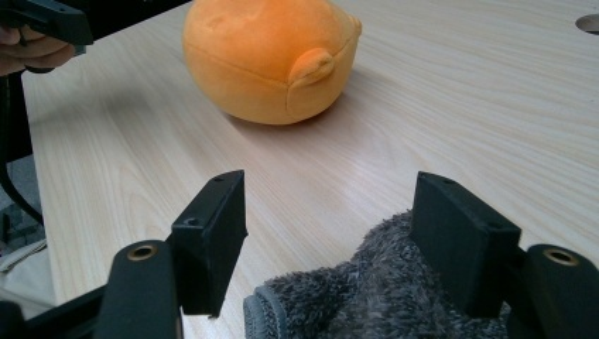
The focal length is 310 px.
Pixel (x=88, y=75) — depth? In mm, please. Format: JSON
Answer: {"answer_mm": 424}
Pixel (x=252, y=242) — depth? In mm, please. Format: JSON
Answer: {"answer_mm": 202}
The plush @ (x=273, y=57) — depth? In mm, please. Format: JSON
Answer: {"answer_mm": 205}
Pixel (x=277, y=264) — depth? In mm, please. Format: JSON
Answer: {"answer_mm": 189}
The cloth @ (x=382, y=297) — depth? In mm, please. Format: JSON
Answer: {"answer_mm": 119}
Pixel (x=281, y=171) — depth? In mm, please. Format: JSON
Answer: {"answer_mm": 240}
